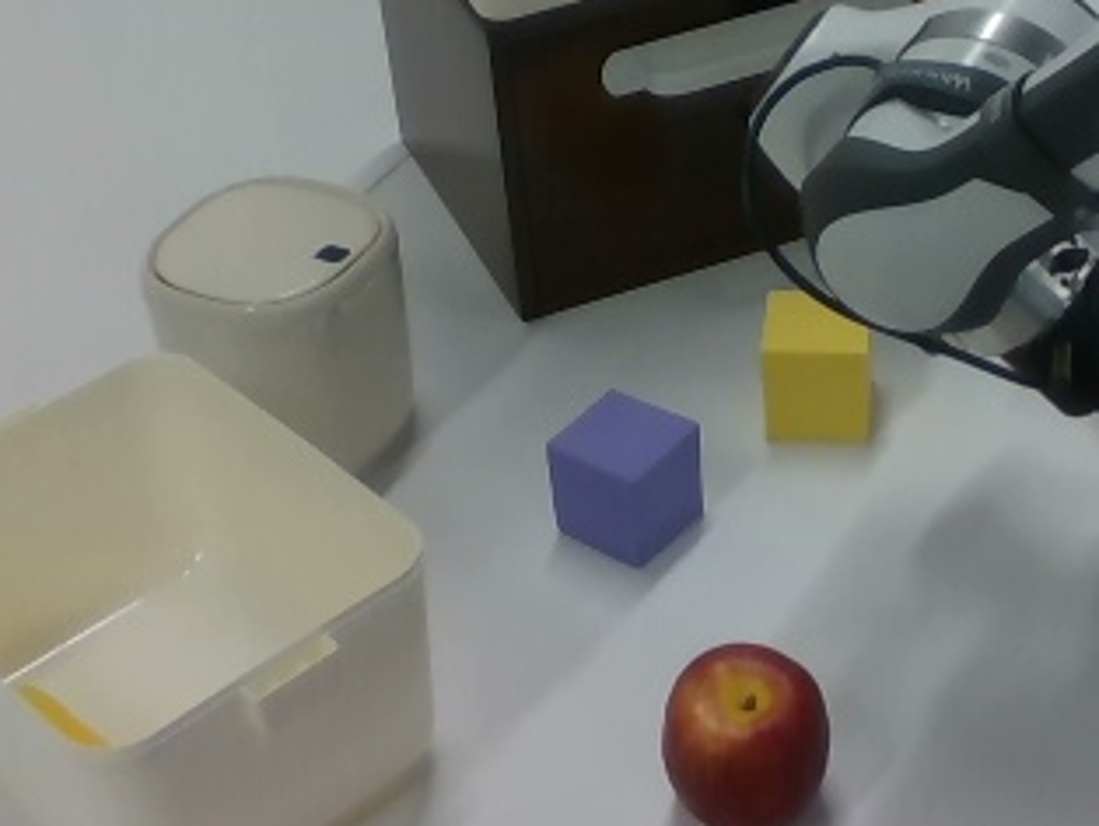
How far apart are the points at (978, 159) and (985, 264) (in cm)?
5.4
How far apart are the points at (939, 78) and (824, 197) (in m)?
0.073
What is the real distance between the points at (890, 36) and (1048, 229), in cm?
15.8
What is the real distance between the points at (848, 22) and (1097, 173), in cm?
20.7
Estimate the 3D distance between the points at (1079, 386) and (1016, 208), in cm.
21.7
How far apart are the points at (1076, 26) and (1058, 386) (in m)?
0.196
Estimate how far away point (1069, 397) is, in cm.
104.4
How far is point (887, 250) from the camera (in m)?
0.889
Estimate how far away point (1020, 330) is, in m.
1.024
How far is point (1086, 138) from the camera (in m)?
0.813
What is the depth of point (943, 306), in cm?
89.8
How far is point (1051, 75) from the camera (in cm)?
82.0
